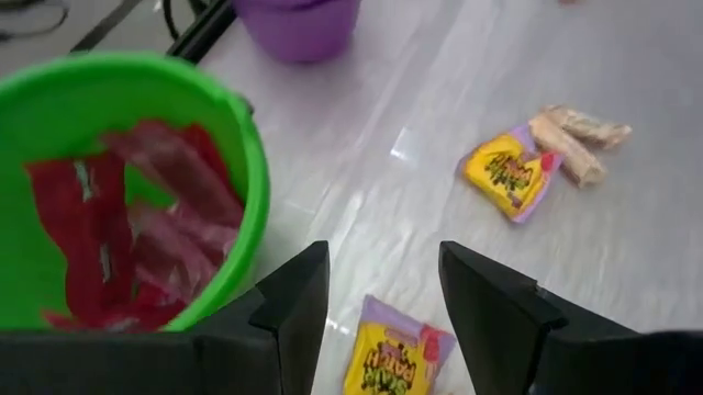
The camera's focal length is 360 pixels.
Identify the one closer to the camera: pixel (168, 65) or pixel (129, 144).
pixel (168, 65)
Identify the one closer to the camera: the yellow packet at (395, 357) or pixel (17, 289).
pixel (17, 289)
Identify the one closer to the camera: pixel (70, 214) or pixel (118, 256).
pixel (70, 214)
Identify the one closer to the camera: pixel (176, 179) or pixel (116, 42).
pixel (176, 179)
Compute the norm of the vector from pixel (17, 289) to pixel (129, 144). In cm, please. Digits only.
9.9
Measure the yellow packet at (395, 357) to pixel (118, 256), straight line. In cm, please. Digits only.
20.4
